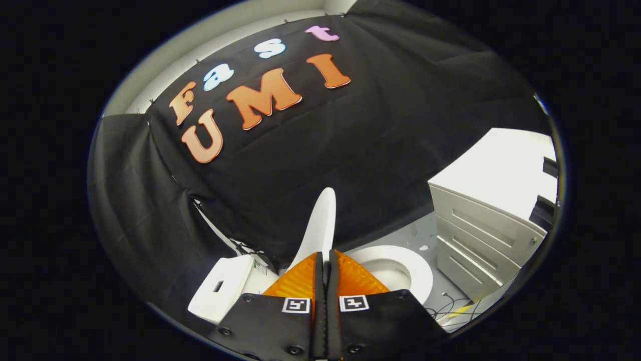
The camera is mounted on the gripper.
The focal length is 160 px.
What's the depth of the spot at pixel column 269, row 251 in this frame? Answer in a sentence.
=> The spot at pixel column 269, row 251 sits about 1.268 m away.
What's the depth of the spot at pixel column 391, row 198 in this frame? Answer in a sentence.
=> The spot at pixel column 391, row 198 sits about 1.059 m away.
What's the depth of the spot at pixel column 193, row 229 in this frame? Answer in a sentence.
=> The spot at pixel column 193, row 229 sits about 0.821 m away.
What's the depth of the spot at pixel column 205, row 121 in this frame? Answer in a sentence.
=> The spot at pixel column 205, row 121 sits about 0.771 m away.
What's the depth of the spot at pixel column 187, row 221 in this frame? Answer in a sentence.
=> The spot at pixel column 187, row 221 sits about 0.801 m away.
